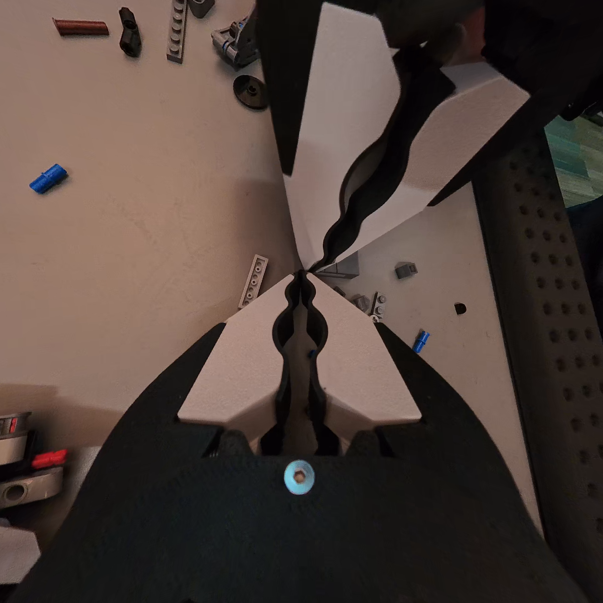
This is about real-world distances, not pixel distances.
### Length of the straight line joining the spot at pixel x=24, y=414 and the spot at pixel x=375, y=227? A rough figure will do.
15cm or so.

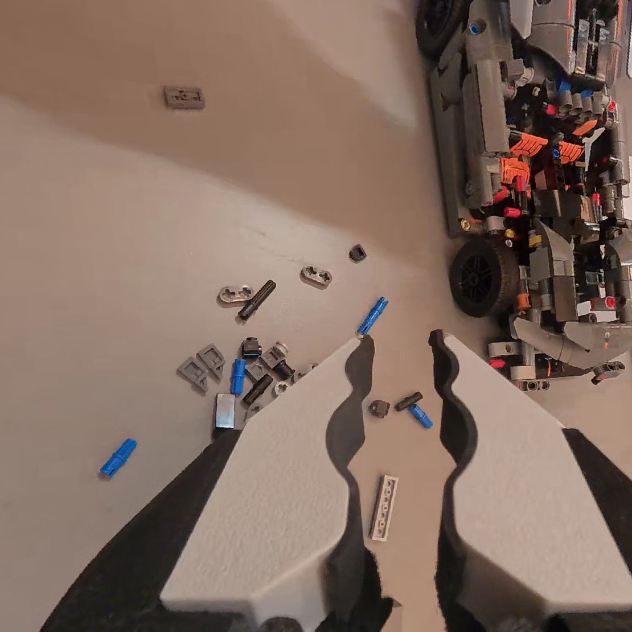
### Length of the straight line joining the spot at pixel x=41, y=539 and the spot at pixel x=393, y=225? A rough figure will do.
22cm or so.

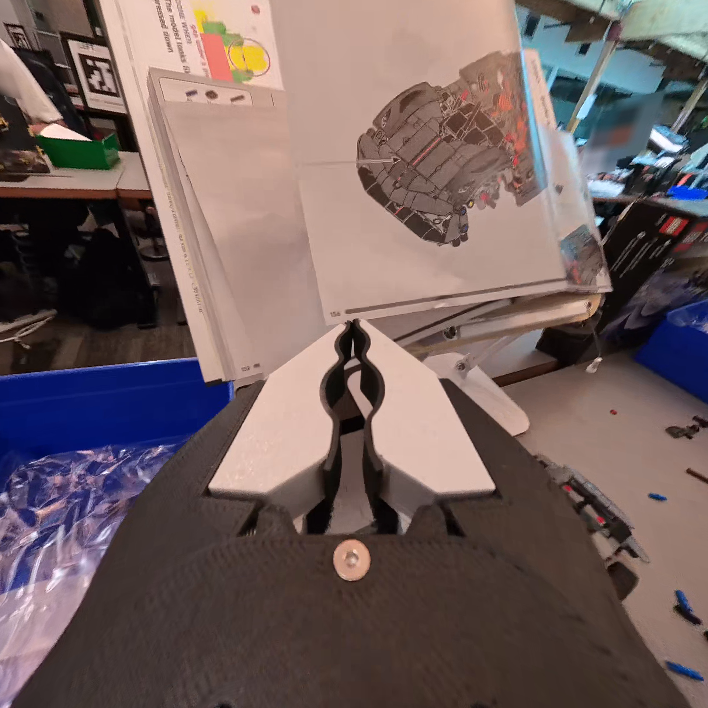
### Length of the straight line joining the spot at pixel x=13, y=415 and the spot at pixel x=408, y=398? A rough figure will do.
36cm or so.

